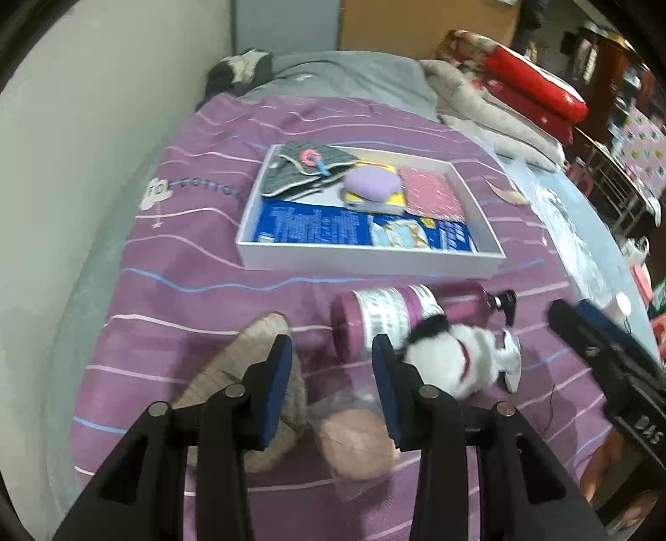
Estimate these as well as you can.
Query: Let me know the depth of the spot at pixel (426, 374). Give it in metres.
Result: approximately 0.16 metres
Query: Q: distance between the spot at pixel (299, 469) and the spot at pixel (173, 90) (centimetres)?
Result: approximately 76 centimetres
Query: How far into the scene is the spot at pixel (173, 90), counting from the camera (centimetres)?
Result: approximately 45 centimetres
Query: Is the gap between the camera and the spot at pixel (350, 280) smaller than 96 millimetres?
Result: no
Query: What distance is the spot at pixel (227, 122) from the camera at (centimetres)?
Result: approximately 37 centimetres
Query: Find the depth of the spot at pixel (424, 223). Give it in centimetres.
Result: approximately 30 centimetres
